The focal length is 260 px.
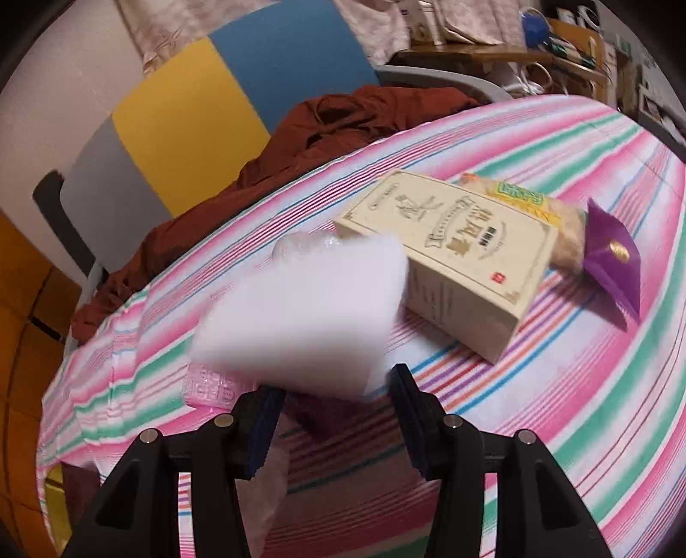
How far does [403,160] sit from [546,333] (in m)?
0.189

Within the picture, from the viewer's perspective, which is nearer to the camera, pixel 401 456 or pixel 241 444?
pixel 241 444

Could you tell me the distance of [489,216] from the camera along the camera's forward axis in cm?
9.1

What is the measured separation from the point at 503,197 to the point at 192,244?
1.024ft

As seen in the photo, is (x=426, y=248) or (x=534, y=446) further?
(x=426, y=248)

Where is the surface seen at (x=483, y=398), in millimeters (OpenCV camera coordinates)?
(67, 45, 101)

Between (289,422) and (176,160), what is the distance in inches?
30.74

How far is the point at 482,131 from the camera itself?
20.5 centimetres

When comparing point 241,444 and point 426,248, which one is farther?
point 426,248

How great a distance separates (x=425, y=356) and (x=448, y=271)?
5.1cm

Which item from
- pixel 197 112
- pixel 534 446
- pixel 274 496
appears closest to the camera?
pixel 534 446

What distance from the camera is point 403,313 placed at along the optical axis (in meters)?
0.138

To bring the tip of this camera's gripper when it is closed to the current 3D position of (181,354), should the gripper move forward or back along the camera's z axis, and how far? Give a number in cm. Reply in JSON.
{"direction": "forward", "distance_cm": 5.3}

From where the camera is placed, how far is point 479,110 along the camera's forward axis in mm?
234

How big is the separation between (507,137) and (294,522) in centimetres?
35.0

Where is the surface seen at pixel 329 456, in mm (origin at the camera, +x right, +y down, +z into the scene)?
(-4, 75, 111)

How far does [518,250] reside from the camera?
79 millimetres

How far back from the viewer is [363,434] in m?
0.112

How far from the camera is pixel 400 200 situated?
0.114m

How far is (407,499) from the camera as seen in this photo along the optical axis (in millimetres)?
87

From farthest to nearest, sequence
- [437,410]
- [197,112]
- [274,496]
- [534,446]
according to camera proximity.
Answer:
[197,112]
[274,496]
[437,410]
[534,446]

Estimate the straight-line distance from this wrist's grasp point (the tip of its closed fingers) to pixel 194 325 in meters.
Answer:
0.137

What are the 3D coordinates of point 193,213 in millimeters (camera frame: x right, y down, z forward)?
(-181, -109, 284)

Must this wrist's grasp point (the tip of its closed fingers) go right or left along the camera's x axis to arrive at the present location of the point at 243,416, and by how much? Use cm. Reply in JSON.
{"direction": "left", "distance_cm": 3.2}

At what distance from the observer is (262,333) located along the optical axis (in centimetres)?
7.8

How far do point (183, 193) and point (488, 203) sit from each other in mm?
808

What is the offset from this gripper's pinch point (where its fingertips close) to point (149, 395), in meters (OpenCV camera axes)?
(-0.160, 0.046, 0.043)
